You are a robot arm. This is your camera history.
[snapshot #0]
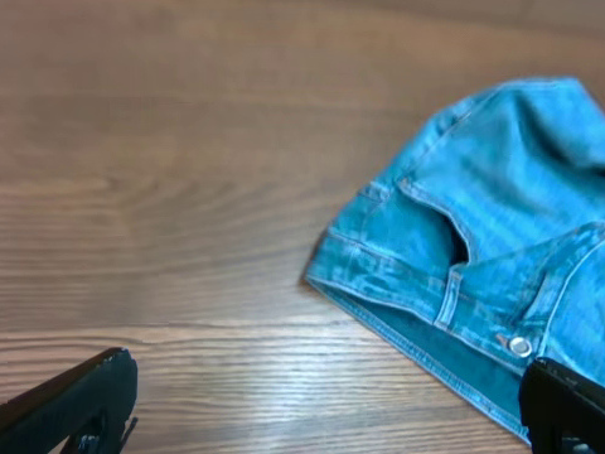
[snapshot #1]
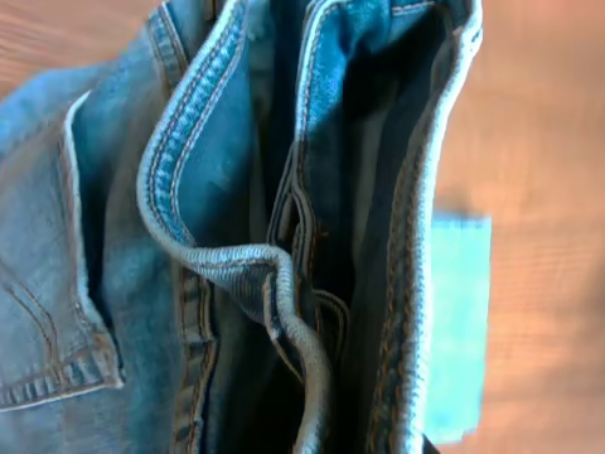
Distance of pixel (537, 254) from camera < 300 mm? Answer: No
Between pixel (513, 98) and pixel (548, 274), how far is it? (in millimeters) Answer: About 177 mm
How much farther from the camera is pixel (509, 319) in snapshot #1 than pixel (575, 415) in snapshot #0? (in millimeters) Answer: 309 mm
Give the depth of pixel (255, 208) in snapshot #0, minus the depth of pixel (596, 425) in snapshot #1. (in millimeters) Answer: -81 mm
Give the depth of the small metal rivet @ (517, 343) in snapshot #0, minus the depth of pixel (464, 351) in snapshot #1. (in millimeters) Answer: -51 mm
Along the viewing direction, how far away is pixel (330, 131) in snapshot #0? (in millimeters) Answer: About 397 mm
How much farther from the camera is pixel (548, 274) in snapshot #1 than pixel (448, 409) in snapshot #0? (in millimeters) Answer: 91 mm
